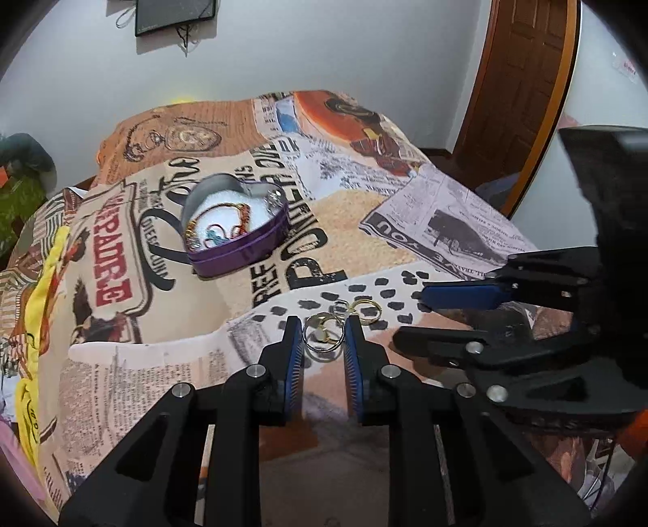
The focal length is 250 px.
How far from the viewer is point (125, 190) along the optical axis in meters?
0.28

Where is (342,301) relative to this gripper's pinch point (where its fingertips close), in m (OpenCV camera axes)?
(0.012, -0.009, 0.028)

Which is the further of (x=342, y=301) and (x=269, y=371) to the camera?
(x=342, y=301)

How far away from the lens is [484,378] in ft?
0.24

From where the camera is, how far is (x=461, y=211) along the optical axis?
0.30 meters

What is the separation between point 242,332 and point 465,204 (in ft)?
1.13

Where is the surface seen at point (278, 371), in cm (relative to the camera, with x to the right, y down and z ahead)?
(-1.6, 3.9, 8.1)

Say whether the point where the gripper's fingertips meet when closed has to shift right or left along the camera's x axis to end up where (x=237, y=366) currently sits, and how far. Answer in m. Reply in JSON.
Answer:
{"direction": "left", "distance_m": 0.049}

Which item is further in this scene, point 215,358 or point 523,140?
point 523,140

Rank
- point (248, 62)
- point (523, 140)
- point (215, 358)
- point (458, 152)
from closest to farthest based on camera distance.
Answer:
point (215, 358) → point (248, 62) → point (523, 140) → point (458, 152)

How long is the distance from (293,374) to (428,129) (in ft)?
7.07

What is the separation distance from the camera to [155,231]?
21.2cm

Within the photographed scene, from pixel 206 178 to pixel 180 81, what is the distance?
118.2 centimetres

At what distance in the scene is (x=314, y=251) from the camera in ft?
0.61

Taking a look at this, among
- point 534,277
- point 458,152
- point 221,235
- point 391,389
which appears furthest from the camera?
point 458,152

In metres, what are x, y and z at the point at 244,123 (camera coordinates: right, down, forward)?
(-0.206, -0.357, 0.548)

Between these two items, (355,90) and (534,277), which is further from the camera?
(355,90)

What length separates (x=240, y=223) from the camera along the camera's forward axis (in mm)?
203

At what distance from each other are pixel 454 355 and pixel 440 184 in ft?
1.05

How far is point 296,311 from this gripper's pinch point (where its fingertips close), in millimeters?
25

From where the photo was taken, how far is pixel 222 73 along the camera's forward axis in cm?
90.9

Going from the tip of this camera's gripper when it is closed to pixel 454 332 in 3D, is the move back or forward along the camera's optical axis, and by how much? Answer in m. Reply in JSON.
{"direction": "back", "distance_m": 0.026}

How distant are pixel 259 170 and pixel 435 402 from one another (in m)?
0.30

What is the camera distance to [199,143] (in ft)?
1.39

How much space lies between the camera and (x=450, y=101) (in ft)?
5.06

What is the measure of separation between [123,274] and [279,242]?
15.5cm

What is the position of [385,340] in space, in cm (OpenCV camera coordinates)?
(3.6, 4.7, 14.0)
